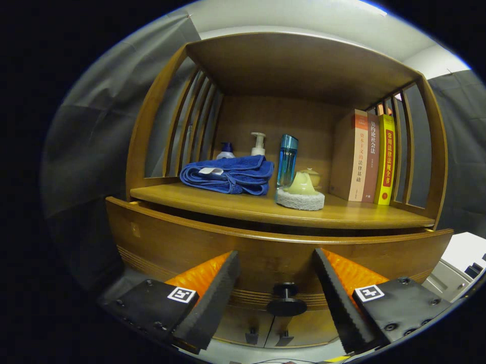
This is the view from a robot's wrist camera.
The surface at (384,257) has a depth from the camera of 114 millimeters.
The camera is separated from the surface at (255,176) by 331 millimeters.
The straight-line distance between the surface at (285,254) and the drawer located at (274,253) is 11 millimeters.
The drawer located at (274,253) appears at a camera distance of 142 millimeters.
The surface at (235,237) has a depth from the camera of 151 millimeters.
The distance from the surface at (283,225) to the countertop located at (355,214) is 123 millimeters.
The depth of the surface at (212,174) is 330 millimeters.
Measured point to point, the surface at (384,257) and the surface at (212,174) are 323 millimeters apart.
